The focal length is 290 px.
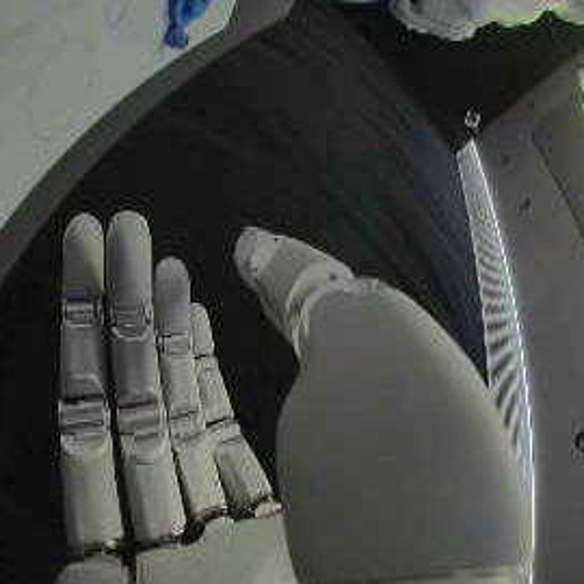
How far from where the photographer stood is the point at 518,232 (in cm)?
164.3

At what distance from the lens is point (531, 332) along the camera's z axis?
1.263m

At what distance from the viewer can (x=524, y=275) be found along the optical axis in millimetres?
1456

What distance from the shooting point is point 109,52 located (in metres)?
0.182

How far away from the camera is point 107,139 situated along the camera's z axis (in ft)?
0.898

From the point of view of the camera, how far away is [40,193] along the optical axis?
198 millimetres

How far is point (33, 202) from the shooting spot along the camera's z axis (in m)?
0.193
